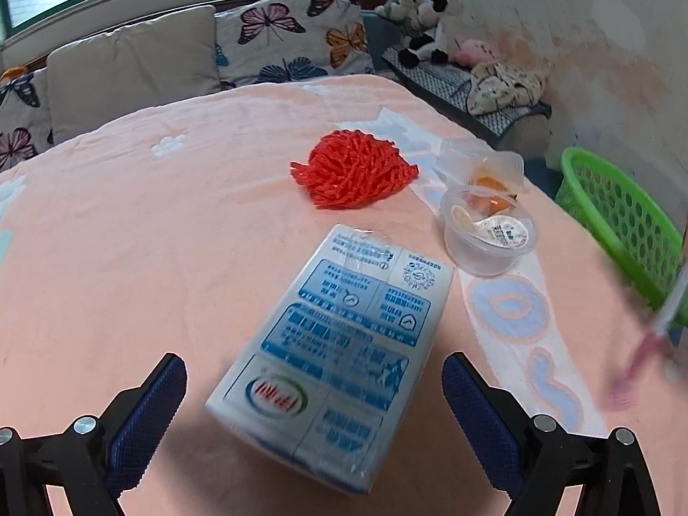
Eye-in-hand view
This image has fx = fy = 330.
- 3D dist the pink blanket at 129,237 to the milk carton at 319,387: 19.1 centimeters
- width across the milk carton: 6.2 centimeters
- the milk carton depth estimate: 11.0 centimeters
